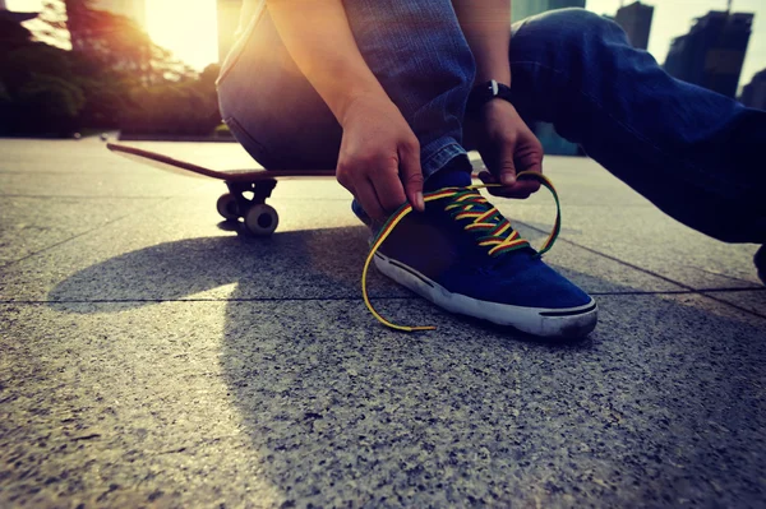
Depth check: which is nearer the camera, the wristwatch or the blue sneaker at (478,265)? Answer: the blue sneaker
